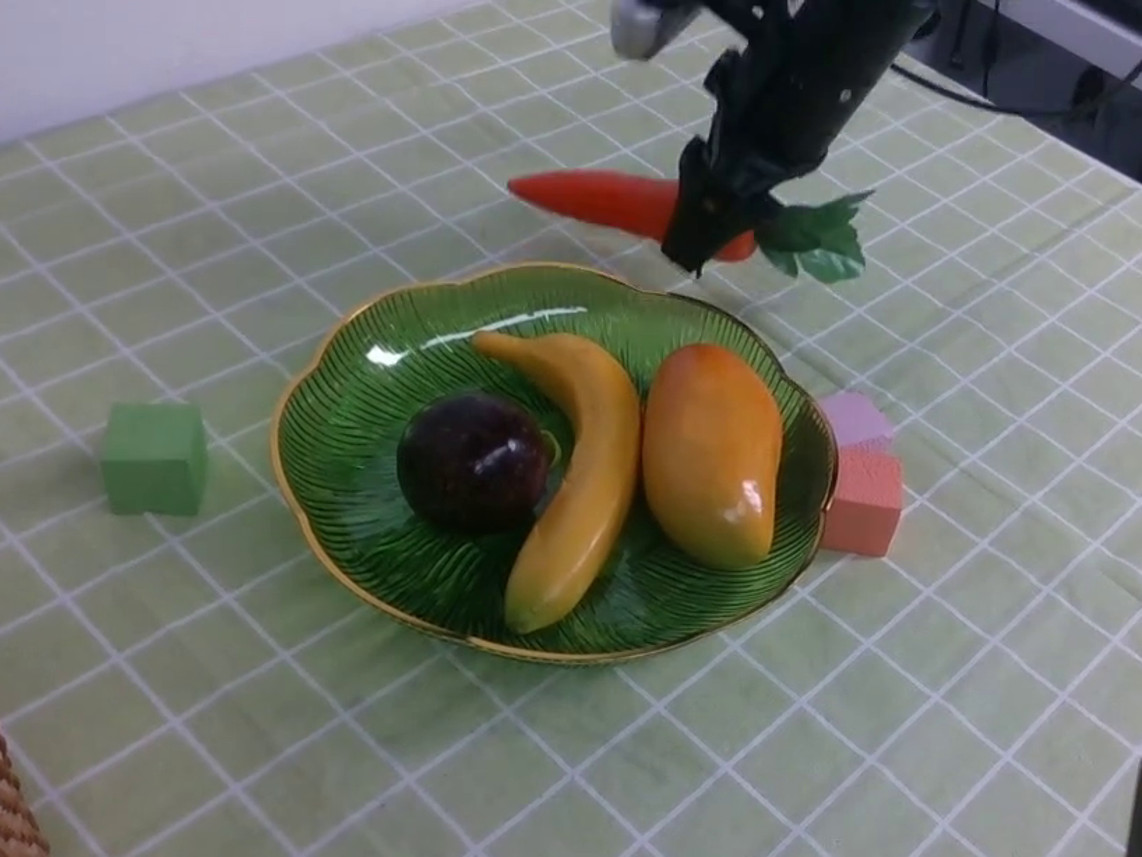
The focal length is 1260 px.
Suppose the carrot and the green block at (151, 451) trade spots. Would the carrot then be the one farther left in the image?
Answer: yes
If the picture were mirrored horizontally, on which side of the green block at (151, 451) would the fruit at (709, 458) show up, right or left?
Answer: left
